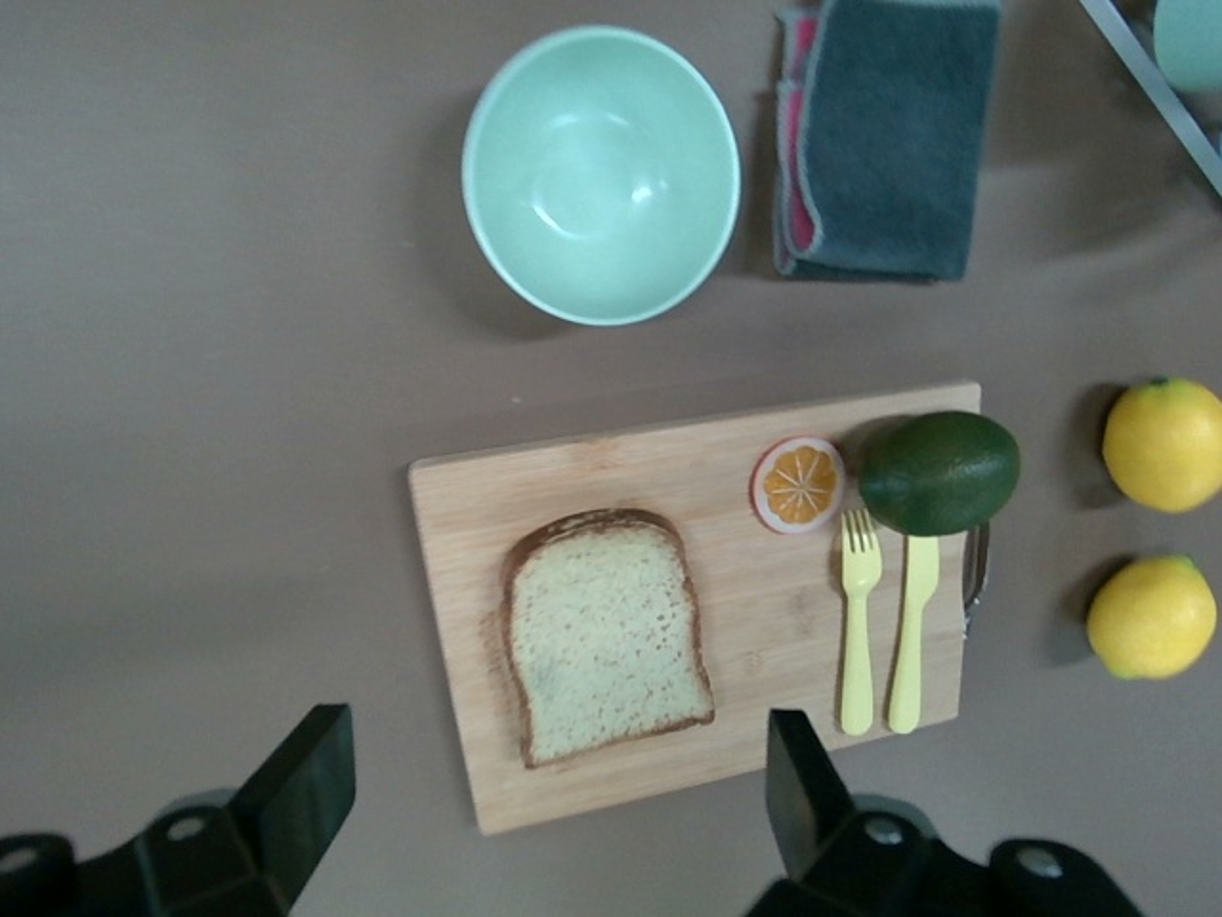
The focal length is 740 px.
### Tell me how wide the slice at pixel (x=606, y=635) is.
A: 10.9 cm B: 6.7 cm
A

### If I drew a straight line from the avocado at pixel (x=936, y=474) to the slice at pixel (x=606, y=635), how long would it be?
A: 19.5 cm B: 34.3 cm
A

